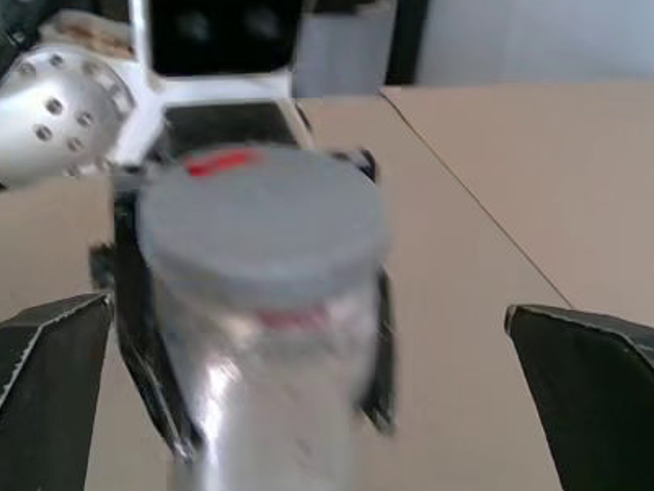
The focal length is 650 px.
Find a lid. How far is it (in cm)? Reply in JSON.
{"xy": [255, 225], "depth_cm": 10.6}
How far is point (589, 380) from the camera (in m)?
0.08
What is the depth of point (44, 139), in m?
0.24
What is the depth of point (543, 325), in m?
0.09
